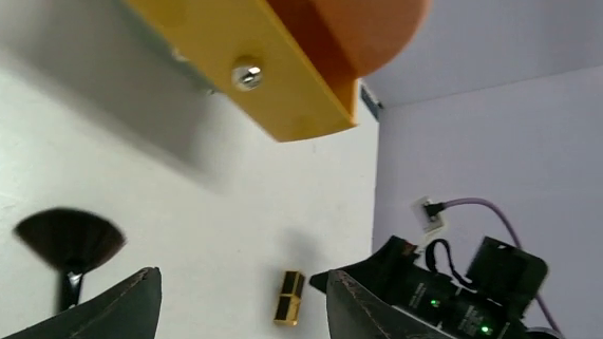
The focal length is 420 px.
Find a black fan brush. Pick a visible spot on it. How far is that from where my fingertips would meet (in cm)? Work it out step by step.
Where the fingertips would meet: pixel (242, 278), depth ≈ 14.9 cm
Black fan brush: pixel (76, 241), depth ≈ 31.8 cm
Forward = object depth − fingertip depth = 31.8 − 14.9 = 16.9 cm
Right of the fingertips ≈ -13.4 cm
Down from the fingertips ≈ -1.0 cm
Straight-line distance = √(forward² + right² + down²) = √(16.9² + (-13.4)² + (-1.0)²) = 21.6 cm
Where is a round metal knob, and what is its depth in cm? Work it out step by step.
Location: (247, 74)
Edge pixels: (231, 77), (262, 77)
Size in pixels = 262 − 231 = 31 px
Physical size ≈ 2.2 cm
Distance = focal length × physical size ÷ size in pixels = 420 × 2.2 ÷ 31 = 29.8 cm
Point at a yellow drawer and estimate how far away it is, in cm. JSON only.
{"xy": [219, 21], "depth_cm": 26.1}
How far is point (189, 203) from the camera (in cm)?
43.4
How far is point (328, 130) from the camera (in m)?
0.361
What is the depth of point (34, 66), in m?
0.307
